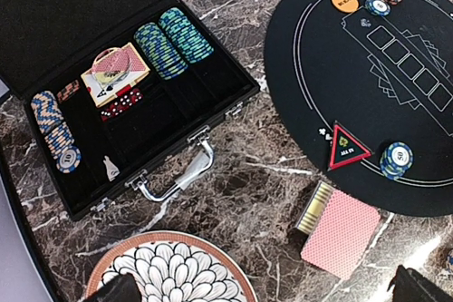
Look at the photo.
Relative to the red-backed card deck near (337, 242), is the camera's pointing error a leftward one?
a) yes b) no
a
From the wrist camera's view, on which side of the gripper, left or right, could another object sit without sharing the red-backed card deck's side?
a) right b) left
b
